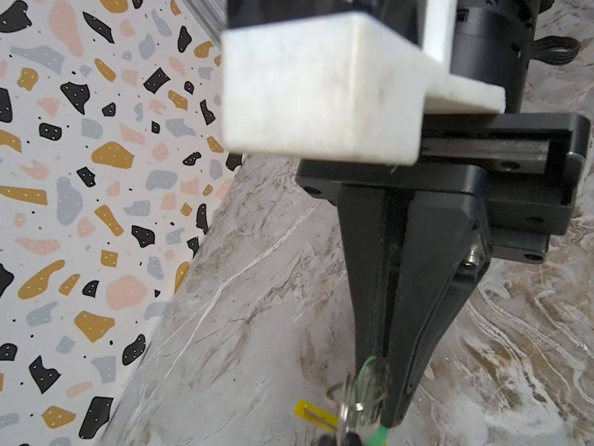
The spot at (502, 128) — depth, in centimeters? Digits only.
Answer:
11.2
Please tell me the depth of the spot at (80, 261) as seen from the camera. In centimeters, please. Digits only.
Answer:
59.1
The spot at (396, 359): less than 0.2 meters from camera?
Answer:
Yep
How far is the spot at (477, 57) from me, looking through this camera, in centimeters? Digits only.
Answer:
13.3
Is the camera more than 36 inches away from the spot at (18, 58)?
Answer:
Nope
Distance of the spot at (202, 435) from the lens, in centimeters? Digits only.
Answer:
42.9
